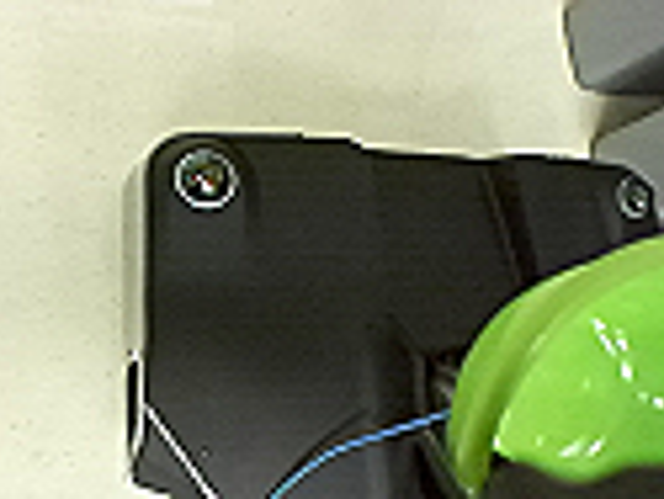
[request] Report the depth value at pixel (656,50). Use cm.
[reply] Its depth is about 85.0 centimeters.
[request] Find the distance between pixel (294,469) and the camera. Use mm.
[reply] I'd estimate 408 millimeters.
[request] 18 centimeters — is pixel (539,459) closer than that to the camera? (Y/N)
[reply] Y
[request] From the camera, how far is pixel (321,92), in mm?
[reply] Approximately 835 millimeters.
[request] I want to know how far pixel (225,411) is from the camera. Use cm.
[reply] Depth: 41.3 centimeters.
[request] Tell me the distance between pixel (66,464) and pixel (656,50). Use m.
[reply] I'd say 1.159 meters.
